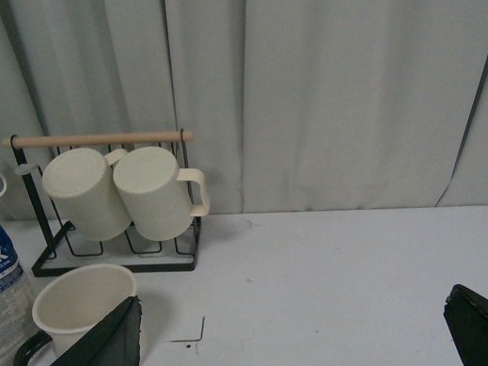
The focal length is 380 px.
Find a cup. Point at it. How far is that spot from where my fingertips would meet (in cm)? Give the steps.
Where the fingertips would meet: at (277, 298), depth ≈ 10.0 cm
Cup: at (79, 305), depth ≈ 40.0 cm
Ahead = object depth - fingertip depth = 40.0 - 10.0 = 30.0 cm
Right of the fingertips ≈ -18.9 cm
Down from the fingertips ≈ 7.5 cm
Straight-line distance = √(ahead² + right² + down²) = √(30.0² + (-18.9)² + 7.5²) = 36.2 cm
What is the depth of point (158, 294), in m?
0.487
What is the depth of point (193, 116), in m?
0.534
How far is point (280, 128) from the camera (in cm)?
54.5
